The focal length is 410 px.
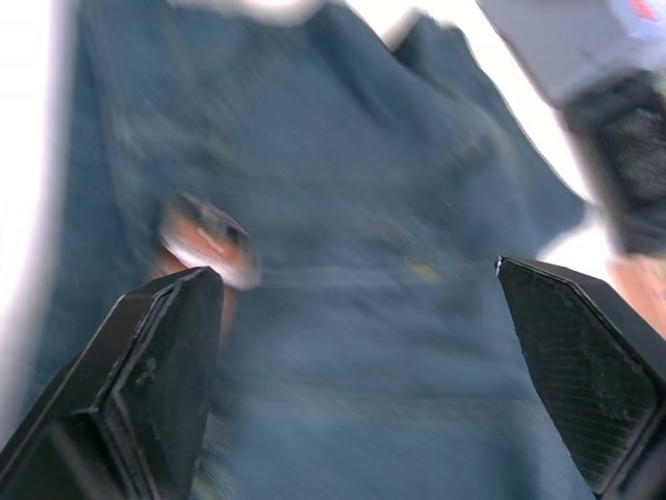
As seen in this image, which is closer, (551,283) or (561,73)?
(551,283)

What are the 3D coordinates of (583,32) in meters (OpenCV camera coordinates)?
(0.295, -0.251, 0.478)

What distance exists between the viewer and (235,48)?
281 mm

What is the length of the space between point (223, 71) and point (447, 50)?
0.904 feet

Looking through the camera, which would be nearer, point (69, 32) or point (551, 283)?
point (551, 283)

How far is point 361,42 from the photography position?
0.319 meters

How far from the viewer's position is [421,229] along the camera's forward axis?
0.931 feet

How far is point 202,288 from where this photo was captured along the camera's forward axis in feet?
0.295

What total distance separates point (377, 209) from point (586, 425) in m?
0.220

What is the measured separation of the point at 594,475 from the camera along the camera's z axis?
0.221 feet

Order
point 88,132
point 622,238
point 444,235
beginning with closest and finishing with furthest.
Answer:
point 88,132 → point 444,235 → point 622,238

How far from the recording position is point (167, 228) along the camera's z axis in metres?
0.192

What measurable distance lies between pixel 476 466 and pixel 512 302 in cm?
16.3

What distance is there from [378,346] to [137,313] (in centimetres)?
17.9

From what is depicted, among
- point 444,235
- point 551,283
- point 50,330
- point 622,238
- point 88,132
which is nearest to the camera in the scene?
point 551,283

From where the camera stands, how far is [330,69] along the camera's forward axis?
12.83 inches

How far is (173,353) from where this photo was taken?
7.1 cm

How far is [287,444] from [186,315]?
0.140 metres

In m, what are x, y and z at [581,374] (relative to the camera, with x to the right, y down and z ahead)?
(0.043, 0.022, 0.070)

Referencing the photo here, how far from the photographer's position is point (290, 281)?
221mm

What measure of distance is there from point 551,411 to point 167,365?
7.3 centimetres

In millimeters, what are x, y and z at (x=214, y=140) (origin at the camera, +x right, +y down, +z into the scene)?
(-67, -61, 237)

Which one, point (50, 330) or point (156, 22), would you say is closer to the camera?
point (50, 330)
